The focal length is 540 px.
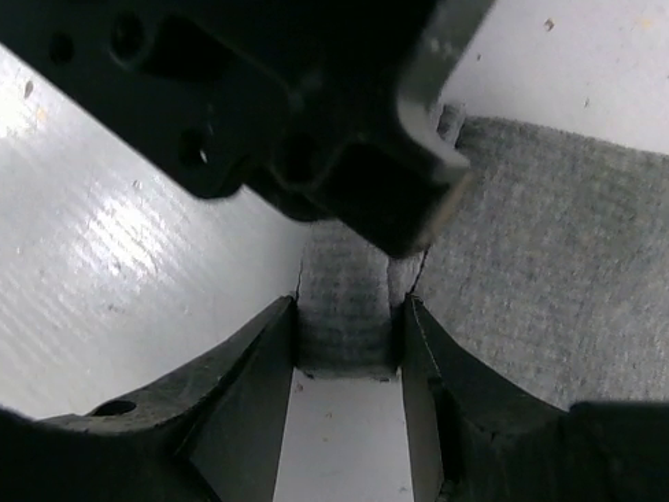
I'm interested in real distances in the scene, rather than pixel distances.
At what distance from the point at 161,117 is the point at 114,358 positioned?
0.116 meters

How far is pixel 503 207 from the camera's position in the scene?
5.84 inches

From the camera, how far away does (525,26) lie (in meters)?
0.148

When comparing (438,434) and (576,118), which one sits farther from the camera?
(576,118)

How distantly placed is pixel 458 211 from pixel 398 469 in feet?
0.258

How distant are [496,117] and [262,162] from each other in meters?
0.118

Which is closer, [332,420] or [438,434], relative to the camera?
[438,434]

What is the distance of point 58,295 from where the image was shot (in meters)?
0.149

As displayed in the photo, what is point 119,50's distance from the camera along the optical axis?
0.175 feet

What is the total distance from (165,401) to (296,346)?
0.067 meters

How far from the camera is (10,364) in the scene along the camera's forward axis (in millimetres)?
151

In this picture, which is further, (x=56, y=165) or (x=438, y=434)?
(x=56, y=165)

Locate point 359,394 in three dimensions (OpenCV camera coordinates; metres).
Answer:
(0.008, 0.042, 0.157)

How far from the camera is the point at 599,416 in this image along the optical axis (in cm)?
3.3

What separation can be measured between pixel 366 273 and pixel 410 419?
0.040m

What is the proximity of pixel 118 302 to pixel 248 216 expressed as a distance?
4.3 cm

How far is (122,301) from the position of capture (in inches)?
5.92

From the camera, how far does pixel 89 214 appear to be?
0.148 metres

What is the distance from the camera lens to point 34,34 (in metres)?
0.059

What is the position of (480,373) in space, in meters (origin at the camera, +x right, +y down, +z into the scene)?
(0.025, 0.021, 0.091)

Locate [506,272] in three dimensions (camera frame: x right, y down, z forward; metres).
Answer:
(0.050, 0.006, 0.153)
